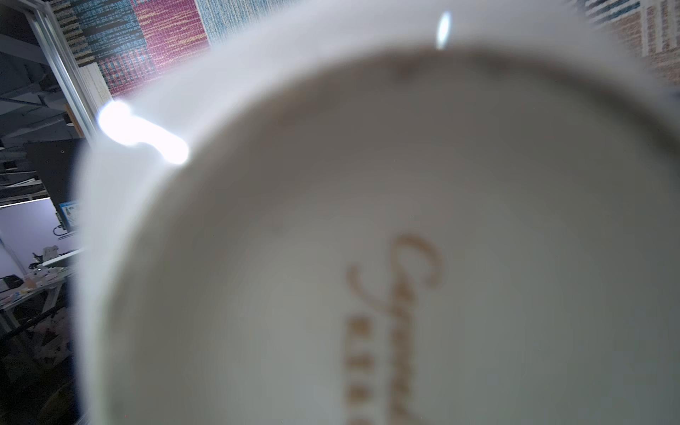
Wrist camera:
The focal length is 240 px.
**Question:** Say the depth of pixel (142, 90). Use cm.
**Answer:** ~61.0 centimeters.

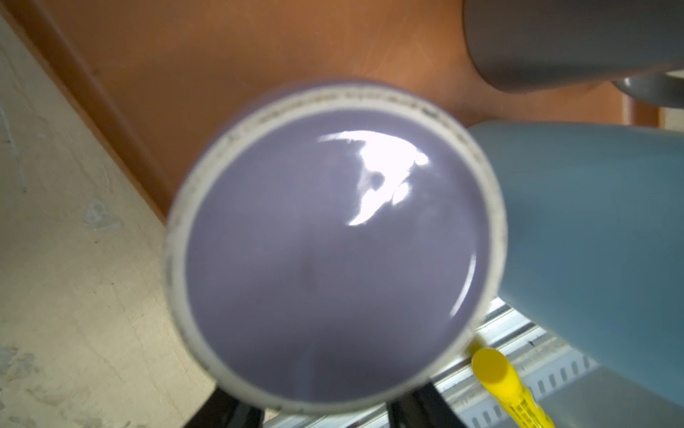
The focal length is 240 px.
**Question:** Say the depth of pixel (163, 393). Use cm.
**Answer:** ~16.5 centimeters.

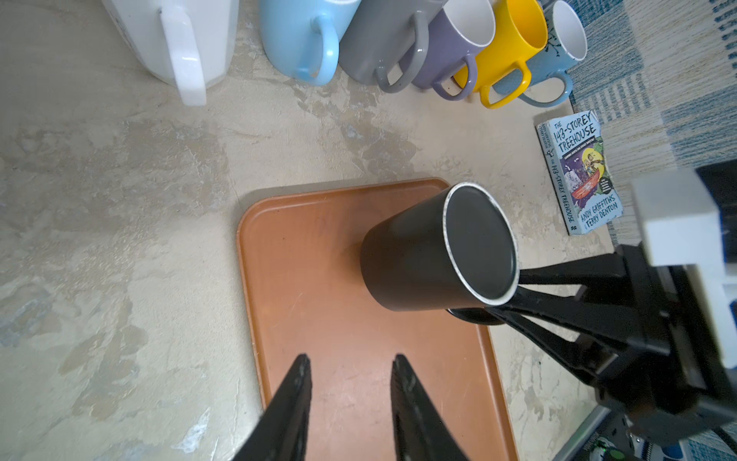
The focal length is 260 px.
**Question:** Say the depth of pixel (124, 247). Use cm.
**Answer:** ~19.9 centimeters.

